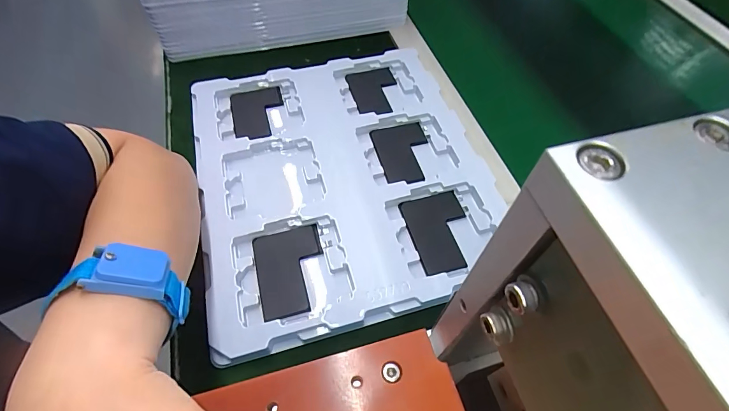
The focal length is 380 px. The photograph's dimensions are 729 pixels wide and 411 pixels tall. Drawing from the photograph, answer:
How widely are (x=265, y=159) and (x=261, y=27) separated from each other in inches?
7.92

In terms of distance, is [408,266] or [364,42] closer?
[408,266]

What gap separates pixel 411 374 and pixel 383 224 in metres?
0.17

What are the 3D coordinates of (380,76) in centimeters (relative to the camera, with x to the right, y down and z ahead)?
(2.0, -16.2, 47.5)

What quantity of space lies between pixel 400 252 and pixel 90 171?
23.6 centimetres

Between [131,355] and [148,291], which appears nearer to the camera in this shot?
[131,355]

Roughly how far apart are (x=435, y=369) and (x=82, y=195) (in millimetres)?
246

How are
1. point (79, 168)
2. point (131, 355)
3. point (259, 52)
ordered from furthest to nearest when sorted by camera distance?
point (259, 52), point (79, 168), point (131, 355)

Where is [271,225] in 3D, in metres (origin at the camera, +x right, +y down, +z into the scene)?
(-0.084, 0.018, 0.342)

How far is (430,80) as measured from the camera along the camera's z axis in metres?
0.45

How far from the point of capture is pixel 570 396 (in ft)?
0.33

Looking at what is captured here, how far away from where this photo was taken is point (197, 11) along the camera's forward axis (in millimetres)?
450

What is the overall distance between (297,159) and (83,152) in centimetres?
18.3

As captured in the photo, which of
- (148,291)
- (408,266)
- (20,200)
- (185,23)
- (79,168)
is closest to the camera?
(148,291)

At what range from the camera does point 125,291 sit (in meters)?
0.19

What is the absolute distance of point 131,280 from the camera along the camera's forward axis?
7.36 inches

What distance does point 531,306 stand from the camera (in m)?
0.10

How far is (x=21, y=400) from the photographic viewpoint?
0.489 ft

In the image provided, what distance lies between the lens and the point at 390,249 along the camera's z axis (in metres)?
0.33

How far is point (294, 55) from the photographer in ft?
1.76

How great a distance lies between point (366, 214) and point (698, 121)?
273 mm

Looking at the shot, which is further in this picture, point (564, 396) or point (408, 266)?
point (408, 266)

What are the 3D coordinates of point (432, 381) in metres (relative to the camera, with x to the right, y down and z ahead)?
(0.032, 0.083, 0.178)
